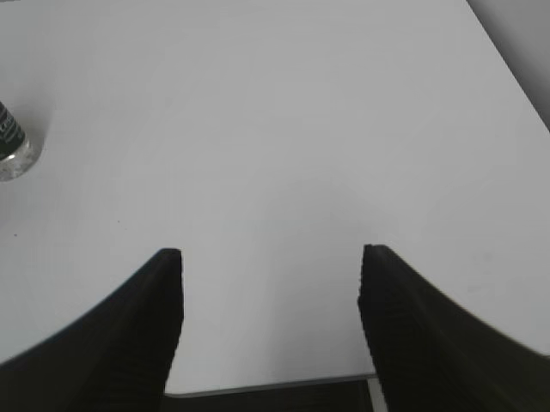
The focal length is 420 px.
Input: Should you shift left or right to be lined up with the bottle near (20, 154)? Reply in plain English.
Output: Relative to the gripper, the bottle near (20, 154) is on the left.
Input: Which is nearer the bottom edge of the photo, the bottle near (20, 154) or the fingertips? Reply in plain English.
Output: The fingertips are closer to the bottom edge than the bottle near (20, 154).
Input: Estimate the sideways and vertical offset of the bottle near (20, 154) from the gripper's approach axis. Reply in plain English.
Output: In the gripper frame, pointing the fingers straight at the bottle near (20, 154) calls for a shift of 25.3 cm to the left and 7.3 cm down.
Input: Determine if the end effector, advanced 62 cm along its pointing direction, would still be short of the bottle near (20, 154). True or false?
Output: False.
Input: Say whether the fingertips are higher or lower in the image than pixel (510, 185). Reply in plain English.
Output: In the image, the fingertips appear lower than pixel (510, 185).
